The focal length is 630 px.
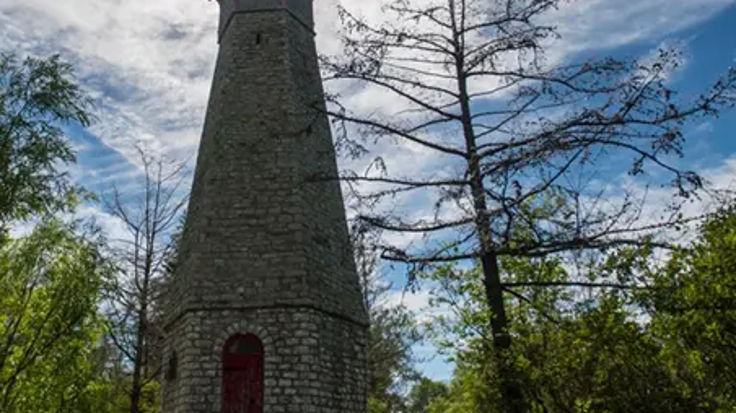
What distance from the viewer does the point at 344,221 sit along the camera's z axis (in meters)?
14.2

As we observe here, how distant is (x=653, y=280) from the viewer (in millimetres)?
9053

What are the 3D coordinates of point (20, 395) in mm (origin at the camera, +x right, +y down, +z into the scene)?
(-3749, 2047, 6524)

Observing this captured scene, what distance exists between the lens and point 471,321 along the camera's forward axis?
13.2m

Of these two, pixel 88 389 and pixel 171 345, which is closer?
pixel 88 389

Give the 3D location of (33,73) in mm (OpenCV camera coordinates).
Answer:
(-3032, -1195, 5277)

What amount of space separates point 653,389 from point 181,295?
8.26m

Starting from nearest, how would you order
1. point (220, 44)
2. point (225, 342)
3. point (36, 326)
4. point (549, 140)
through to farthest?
point (36, 326)
point (549, 140)
point (225, 342)
point (220, 44)

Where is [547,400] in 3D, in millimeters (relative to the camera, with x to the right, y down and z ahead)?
(2854, 3141, 11184)

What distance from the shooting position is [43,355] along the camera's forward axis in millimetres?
6492

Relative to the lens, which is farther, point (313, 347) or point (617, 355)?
point (313, 347)

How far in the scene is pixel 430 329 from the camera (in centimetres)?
1649

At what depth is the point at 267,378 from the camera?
11591mm

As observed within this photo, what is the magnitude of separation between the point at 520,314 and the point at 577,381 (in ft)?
6.41

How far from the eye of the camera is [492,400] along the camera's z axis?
1203 centimetres

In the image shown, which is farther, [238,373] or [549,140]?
[238,373]

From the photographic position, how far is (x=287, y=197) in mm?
12673

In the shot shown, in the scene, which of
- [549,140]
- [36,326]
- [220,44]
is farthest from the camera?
[220,44]

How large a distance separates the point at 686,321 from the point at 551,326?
8.70 ft

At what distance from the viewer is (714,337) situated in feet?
27.1

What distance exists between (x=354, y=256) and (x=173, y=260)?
5.01 m

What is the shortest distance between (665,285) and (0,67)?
321 inches

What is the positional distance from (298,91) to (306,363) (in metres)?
5.74
